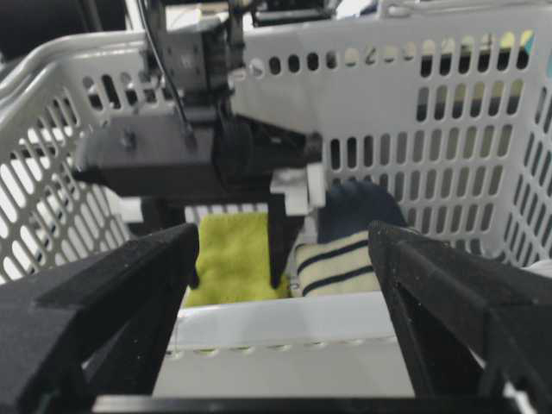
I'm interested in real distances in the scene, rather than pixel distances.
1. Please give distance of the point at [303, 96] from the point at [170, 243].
31.5 centimetres
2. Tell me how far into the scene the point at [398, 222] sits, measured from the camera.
43.5 centimetres
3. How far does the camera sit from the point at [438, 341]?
12.3 centimetres
